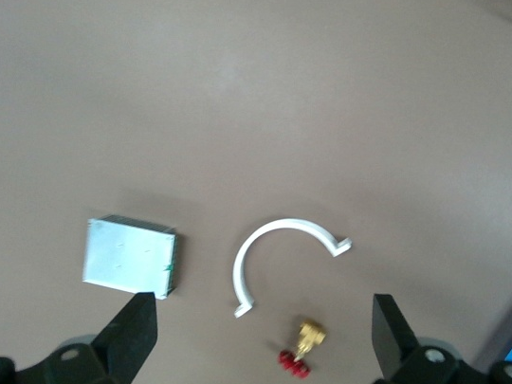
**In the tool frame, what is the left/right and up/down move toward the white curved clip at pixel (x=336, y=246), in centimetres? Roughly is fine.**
You'd move 8 centimetres to the right and 7 centimetres down.

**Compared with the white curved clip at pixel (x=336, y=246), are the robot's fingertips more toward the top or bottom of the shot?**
The robot's fingertips are closer to the bottom edge than the white curved clip at pixel (x=336, y=246).

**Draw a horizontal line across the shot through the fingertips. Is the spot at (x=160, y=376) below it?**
Yes.

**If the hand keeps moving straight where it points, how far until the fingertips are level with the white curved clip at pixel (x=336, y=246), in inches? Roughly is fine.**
Close to 14 inches.

